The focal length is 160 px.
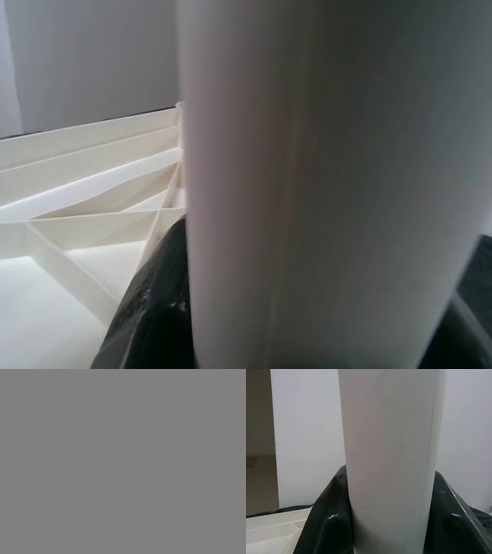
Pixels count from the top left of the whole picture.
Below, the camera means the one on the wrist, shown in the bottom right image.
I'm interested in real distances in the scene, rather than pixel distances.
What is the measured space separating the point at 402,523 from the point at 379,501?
1.2 cm

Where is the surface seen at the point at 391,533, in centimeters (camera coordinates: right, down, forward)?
(0.8, 2.7, 5.8)

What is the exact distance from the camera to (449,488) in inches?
2.52

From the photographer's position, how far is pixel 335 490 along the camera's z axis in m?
0.063

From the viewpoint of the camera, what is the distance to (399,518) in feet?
0.185

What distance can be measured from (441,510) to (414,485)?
0.045 ft

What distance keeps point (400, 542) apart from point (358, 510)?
2.0cm

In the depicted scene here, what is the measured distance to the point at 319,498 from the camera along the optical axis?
0.204 ft

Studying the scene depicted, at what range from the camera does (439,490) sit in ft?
0.208

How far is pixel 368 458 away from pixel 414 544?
3.8 cm

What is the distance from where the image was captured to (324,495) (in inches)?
2.43

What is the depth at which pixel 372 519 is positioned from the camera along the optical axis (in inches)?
2.28

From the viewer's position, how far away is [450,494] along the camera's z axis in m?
0.061

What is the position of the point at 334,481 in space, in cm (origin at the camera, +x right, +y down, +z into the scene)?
(-1.6, 0.9, 6.9)

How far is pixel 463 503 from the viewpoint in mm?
58

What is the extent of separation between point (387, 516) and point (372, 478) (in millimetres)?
15

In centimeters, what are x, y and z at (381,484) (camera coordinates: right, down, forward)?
(0.4, 0.8, 5.4)

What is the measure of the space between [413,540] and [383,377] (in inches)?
2.44
